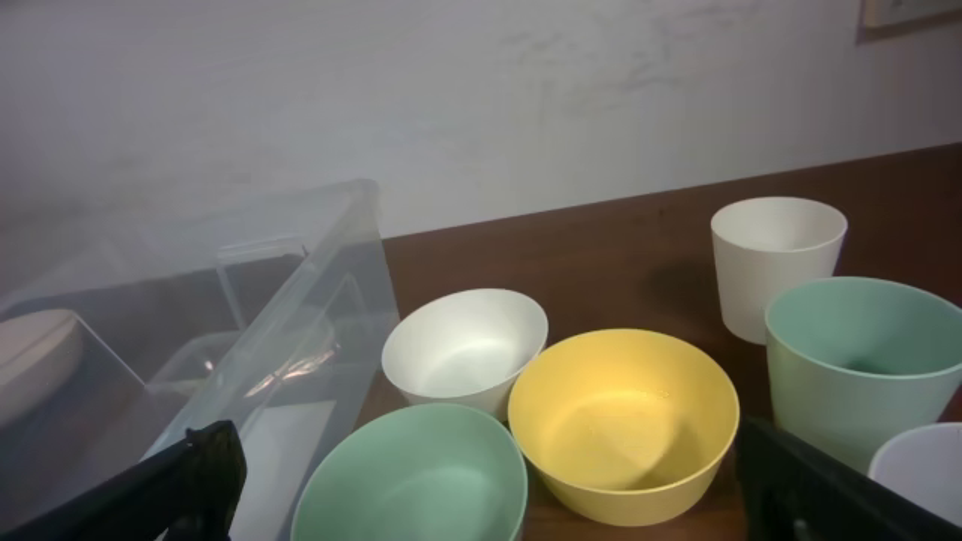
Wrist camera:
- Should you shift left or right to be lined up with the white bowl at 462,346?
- Left.
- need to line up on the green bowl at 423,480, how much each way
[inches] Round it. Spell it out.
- Left by one inch, then down by seven inches.
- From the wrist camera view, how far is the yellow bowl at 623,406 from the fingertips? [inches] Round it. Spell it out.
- Ten inches.
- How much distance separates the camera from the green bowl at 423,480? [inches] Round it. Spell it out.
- Twelve inches.
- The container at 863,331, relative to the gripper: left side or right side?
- Right.
